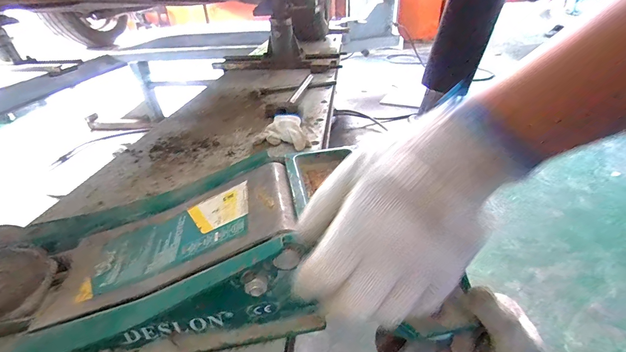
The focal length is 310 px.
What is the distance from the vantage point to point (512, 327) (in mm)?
265

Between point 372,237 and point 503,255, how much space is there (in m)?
1.203

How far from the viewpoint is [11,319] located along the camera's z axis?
1.072 feet

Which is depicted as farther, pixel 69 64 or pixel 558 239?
pixel 69 64

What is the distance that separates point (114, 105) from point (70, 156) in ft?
1.797

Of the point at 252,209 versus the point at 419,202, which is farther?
the point at 252,209

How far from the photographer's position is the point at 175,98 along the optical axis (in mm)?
2286

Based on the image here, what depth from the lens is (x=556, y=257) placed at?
1078 millimetres

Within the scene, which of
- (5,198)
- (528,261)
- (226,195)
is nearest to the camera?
(226,195)

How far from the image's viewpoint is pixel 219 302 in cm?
33.5

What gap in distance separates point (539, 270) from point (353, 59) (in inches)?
87.85

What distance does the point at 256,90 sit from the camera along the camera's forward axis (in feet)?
3.425

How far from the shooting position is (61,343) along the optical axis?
0.284 meters

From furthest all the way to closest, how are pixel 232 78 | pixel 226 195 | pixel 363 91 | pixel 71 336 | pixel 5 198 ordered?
pixel 363 91 > pixel 5 198 > pixel 232 78 > pixel 226 195 > pixel 71 336

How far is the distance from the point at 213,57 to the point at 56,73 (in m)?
0.852

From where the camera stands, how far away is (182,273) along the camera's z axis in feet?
1.029

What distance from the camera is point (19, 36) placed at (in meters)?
1.979

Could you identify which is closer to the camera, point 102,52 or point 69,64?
point 69,64

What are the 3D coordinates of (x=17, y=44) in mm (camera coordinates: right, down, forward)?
(-1904, -849, 1999)

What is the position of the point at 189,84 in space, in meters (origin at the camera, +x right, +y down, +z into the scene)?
(-0.884, -0.656, 2.217)

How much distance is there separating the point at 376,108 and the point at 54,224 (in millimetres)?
2183

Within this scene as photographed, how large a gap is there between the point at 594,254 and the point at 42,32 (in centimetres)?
311.7

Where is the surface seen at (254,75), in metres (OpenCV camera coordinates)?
(-0.244, -0.420, 1.291)
